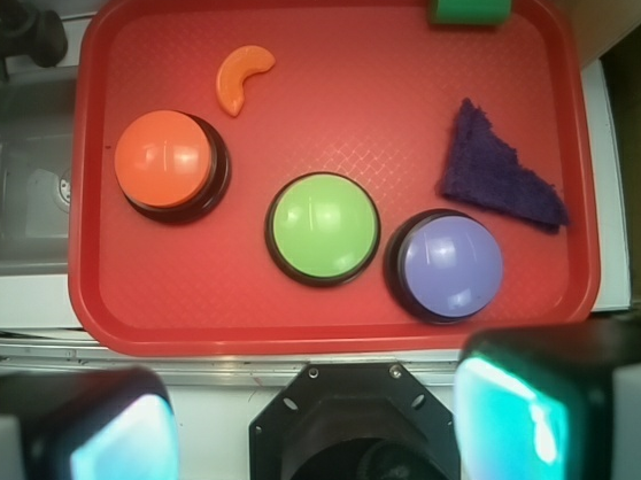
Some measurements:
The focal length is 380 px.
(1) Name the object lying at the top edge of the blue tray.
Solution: The tray is red; a green object is there.
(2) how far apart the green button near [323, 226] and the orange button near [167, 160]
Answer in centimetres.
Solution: 11.8
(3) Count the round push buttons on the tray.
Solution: There are three round push buttons on the tray.
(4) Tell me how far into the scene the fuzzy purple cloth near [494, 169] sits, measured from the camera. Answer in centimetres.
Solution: 28.6
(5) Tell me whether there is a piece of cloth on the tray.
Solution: Yes, there is a piece of cloth on the tray.
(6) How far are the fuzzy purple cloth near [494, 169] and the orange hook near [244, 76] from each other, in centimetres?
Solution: 20.7
